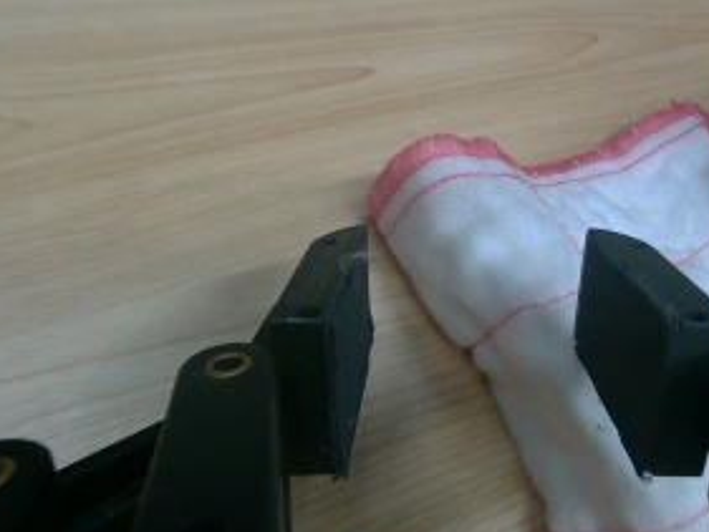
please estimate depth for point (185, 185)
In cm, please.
14.0 centimeters

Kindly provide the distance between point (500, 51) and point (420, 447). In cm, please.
13.9 centimeters

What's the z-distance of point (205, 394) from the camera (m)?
0.067 meters

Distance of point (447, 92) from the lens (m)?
0.172 meters

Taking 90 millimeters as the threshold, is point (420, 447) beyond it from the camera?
Yes

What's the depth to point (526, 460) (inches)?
4.6 inches

